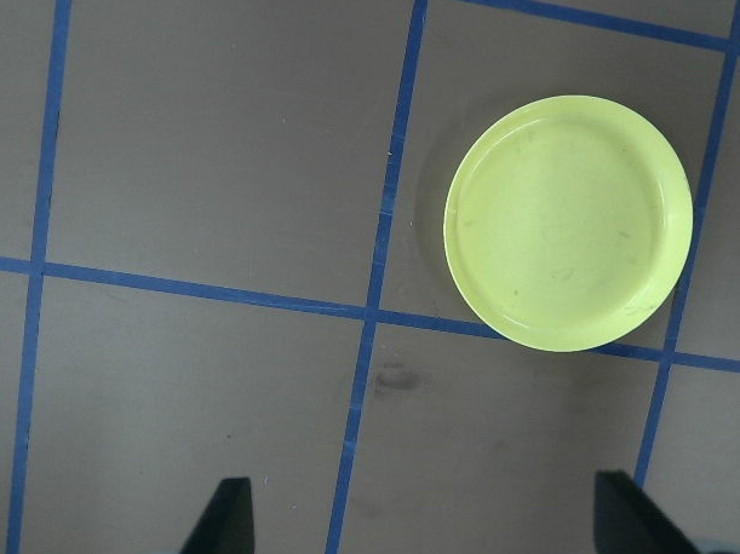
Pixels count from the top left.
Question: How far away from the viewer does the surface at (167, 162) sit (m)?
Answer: 0.40 m

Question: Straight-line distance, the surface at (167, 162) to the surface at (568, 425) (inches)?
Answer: 14 in

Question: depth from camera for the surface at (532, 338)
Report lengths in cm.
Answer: 42 cm

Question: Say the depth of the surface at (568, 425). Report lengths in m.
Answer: 0.44 m

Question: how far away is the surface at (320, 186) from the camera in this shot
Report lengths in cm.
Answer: 41 cm

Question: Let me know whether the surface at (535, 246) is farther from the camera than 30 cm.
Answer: yes

